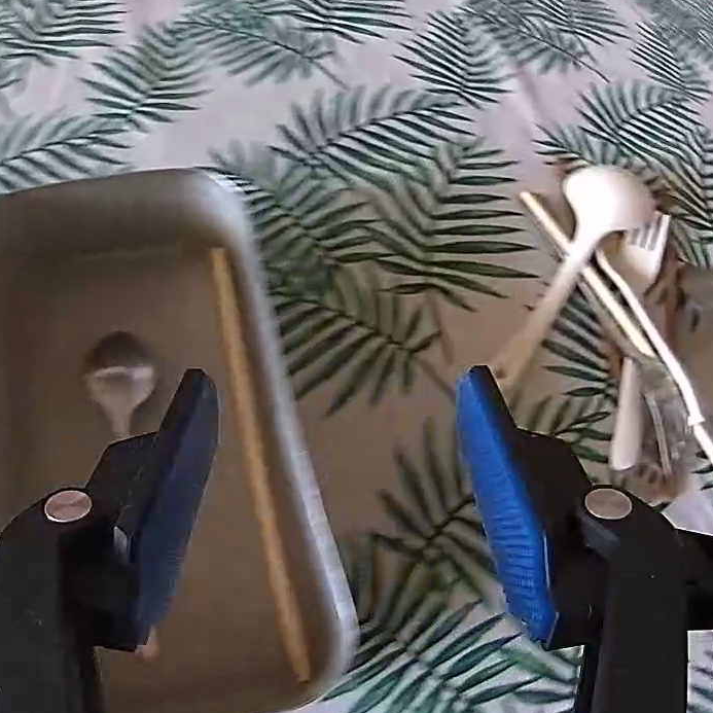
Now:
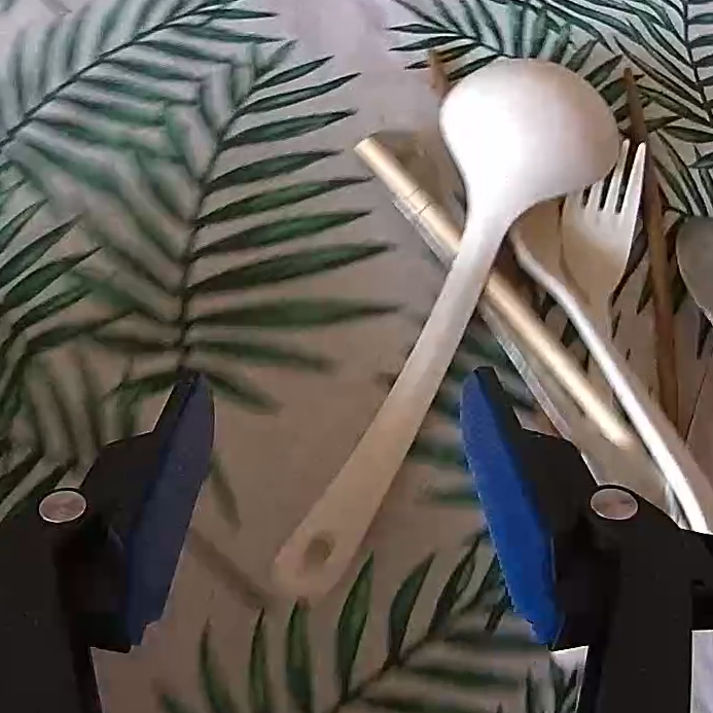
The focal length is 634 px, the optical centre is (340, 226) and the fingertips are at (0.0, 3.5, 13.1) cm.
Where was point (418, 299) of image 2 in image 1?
[546, 274]
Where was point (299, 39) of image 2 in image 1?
[486, 137]
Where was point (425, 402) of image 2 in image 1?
[548, 323]
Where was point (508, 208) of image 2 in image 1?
[597, 232]
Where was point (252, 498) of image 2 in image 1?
[459, 351]
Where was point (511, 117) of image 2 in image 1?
[601, 187]
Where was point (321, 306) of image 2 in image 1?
[498, 268]
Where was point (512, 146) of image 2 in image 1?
[601, 201]
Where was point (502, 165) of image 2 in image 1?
[595, 210]
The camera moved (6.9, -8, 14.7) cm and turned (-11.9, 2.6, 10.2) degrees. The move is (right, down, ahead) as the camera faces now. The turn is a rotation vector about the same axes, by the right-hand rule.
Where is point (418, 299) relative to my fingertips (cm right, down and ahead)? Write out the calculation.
Match in image 1: (546, 274)
Lens distortion: small
Corrected for the turn = (546, 274) rotated by (11.9, -2.6, -10.2) degrees = (510, 108)
Parallax in y = 108 - 299 = -191 px
Pixels from centre = 108 - 226 = -118 px
Depth = (focal length * move down - pixels from centre * move ahead) / parallax = (634 * (-8) - (-118) * 14.7) / (-191) = (-5072 - (-1734.6)) / (-191) = -3337.4 / (-191) = 17.5 cm
Right of the camera = (x - centre x) * depth / focal length = (418 - 340) * 17.5 / 634 = 2.2 cm
Down from the camera = (y - centre y) * depth / focal length = (299 - 226) * 17.5 / 634 = 2.0 cm
Offset = (right, down, depth) - fingertips = (2.2, 2.0, 17.5) - (0.0, 3.5, 13.1) = (2.2, -1.5, 4.4) cm
Would closing now pinch that exact spot? no
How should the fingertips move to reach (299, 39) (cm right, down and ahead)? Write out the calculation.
Match in image 1: (486, 137)
Lens distortion: small
Corrected for the turn = (486, 137) rotated by (11.9, -2.6, -10.2) degrees = (433, -25)
Parallax in x = 433 - 299 = 134 px
Pixels from centre = 433 - 340 = 93 px
Depth = (focal length * move right - pixels from centre * move ahead) / parallax = (634 * 6.9 - 93 * 14.7) / 134 = (4374.6 - 1367.1) / 134 = 3007.5 / 134 = 22.4 cm
Right of the camera ≈ -1.5 cm
Down from the camera ≈ -6.8 cm
Offset = (right, down, depth) - fingertips = (-1.5, -6.8, 22.4) - (0.0, 3.5, 13.1) = (-1.5, -10.3, 9.3) cm
Would closing now pinch that exact spot? no
